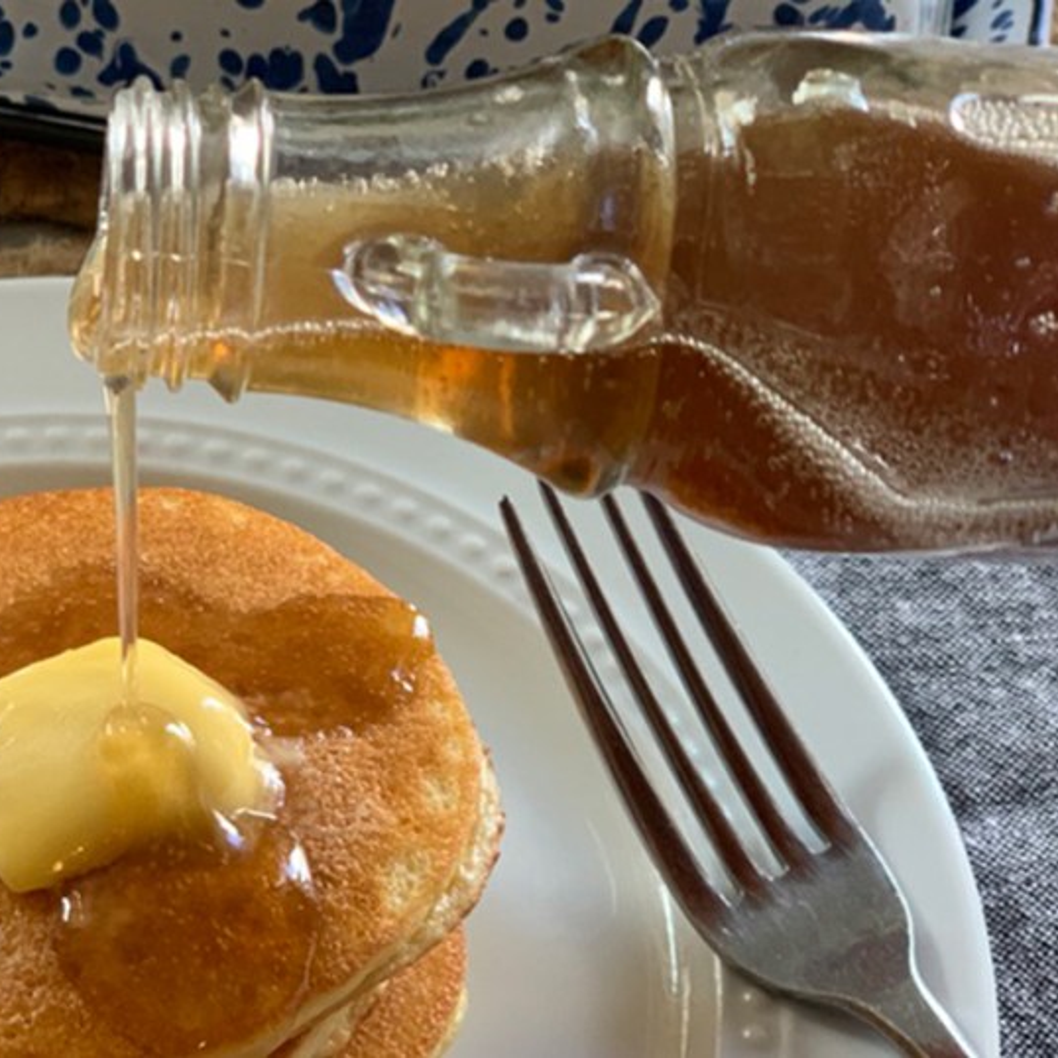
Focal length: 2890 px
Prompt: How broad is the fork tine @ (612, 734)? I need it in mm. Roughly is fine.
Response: 3 millimetres

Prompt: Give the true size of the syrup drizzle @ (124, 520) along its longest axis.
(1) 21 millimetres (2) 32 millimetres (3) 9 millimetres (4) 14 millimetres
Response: 2

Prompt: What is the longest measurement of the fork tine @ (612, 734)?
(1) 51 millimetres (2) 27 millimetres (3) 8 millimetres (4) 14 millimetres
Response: 1

